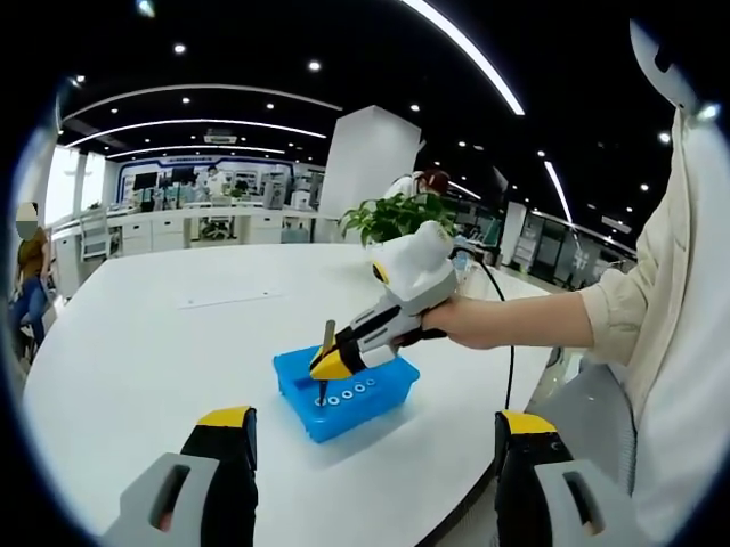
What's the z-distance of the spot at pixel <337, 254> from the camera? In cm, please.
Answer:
Roughly 108.5 cm
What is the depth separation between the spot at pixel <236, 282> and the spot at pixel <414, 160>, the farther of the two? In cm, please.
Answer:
Roughly 248.3 cm
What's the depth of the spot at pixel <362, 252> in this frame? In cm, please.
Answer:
Roughly 122.3 cm
